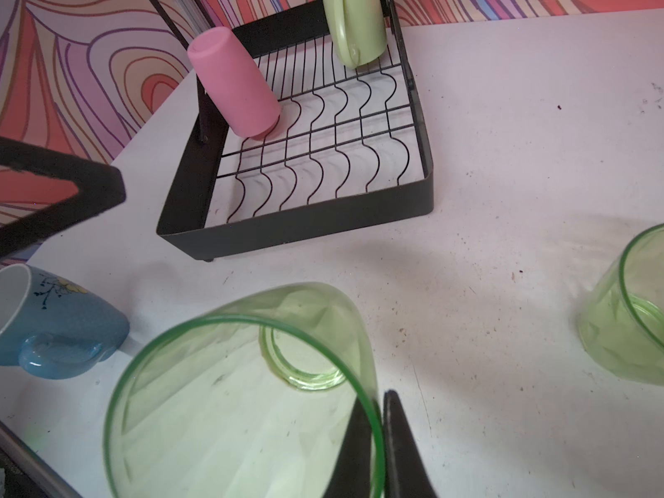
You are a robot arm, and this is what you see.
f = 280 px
The span of the opaque pink tumbler from edge to edge is seven centimetres.
Of the two, the blue mug near x=58, y=329 and the pale yellow-green mug near x=354, y=18, the farther is the pale yellow-green mug.
The camera is separated from the opaque pink tumbler by thirty-three centimetres.
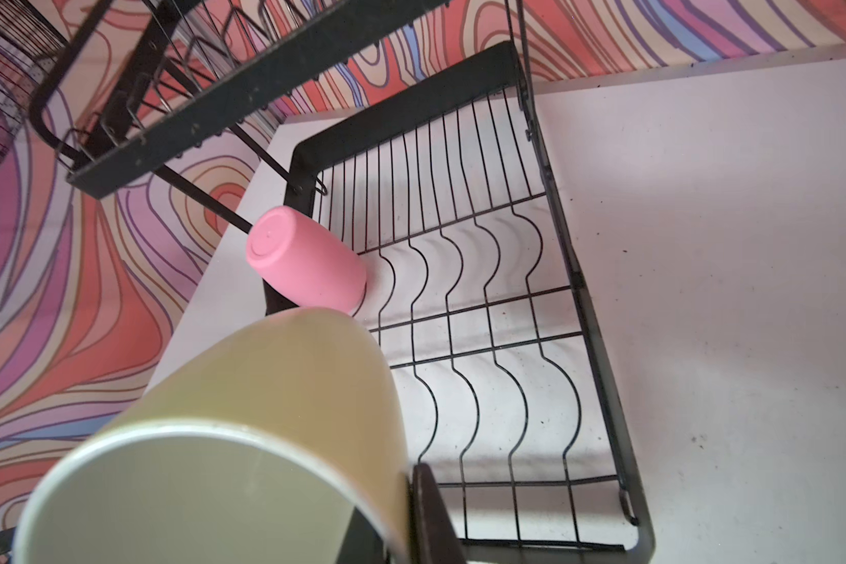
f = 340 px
Of the two, the dish rack near x=428, y=183 and the opaque pink tumbler, the farther is the dish rack.
